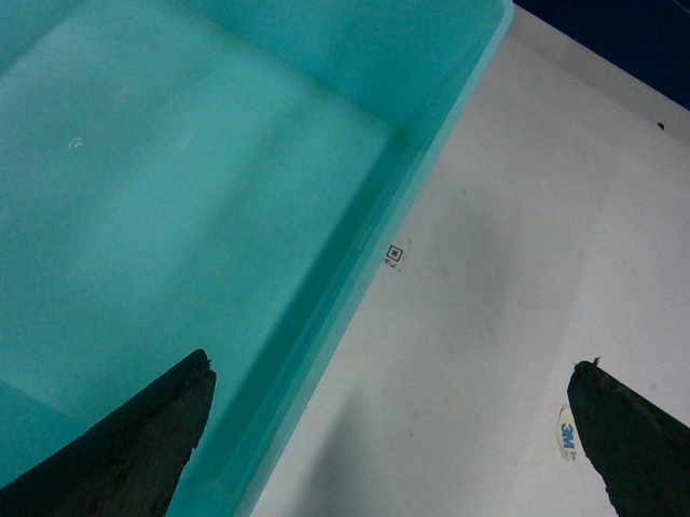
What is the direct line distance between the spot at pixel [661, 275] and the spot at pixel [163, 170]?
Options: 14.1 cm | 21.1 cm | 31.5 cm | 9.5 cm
31.5 cm

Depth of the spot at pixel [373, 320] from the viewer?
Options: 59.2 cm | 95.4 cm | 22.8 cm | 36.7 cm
22.8 cm

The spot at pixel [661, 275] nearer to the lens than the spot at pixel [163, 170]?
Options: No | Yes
No

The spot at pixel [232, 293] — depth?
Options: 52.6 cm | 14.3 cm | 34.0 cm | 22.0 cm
22.0 cm

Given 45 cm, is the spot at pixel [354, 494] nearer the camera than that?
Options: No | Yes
Yes

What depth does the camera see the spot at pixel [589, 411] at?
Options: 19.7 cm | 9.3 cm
9.3 cm

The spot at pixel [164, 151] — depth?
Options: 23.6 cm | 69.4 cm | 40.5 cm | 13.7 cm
23.6 cm

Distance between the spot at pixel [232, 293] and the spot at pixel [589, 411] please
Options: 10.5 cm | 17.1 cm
17.1 cm

